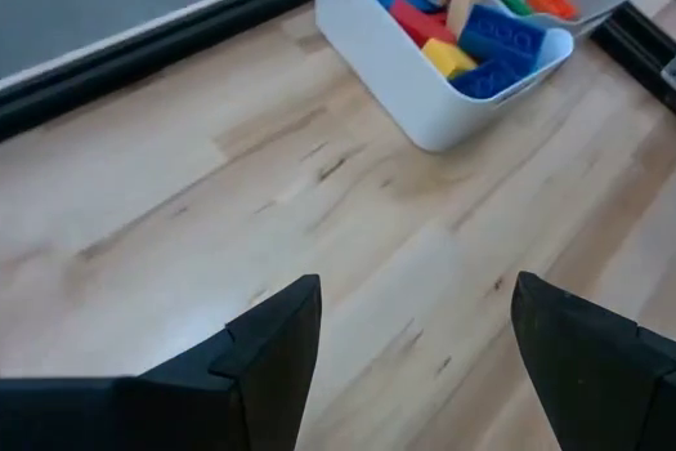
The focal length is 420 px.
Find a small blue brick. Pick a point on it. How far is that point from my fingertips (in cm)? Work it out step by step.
Where the fingertips would meet: pixel (414, 296), depth ≈ 11.0 cm
Small blue brick: pixel (502, 38), depth ≈ 33.5 cm
Forward = object depth − fingertip depth = 33.5 − 11.0 = 22.5 cm
Right of the fingertips ≈ 9.2 cm
Down from the fingertips ≈ -16.9 cm
Straight-line distance = √(forward² + right² + down²) = √(22.5² + 9.2² + (-16.9)²) = 29.6 cm
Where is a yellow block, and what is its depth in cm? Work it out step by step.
Position in the image: (451, 59)
Edge pixels: (430, 39), (462, 71)
Apparent size = √((462 − 430)² + (71 − 39)²) = 45 px
Actual size ≈ 3.3 cm
Distance = focal length × actual size / apparent size = 420 × 3.3 / 45 = 30.8 cm
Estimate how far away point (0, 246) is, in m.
0.248
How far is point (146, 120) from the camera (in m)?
0.303
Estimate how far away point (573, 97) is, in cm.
43.1
